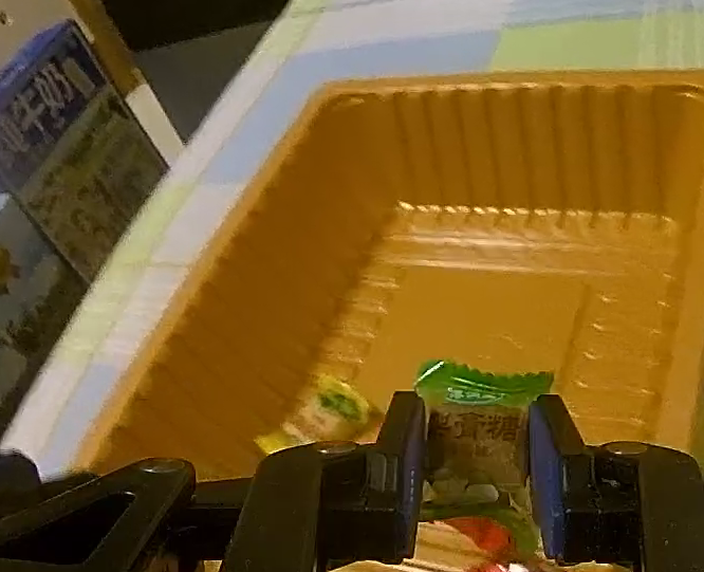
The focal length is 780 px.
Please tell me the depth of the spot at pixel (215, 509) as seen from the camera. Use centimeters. I'd estimate 9.2 cm.
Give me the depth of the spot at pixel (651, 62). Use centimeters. 42.7 cm.
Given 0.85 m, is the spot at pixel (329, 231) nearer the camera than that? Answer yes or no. yes
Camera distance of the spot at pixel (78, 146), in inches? The camera is 35.5 in from the spot at pixel (78, 146).
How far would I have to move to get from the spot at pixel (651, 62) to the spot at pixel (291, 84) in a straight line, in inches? About 10.1 in apart.
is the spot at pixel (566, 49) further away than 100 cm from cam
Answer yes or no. no
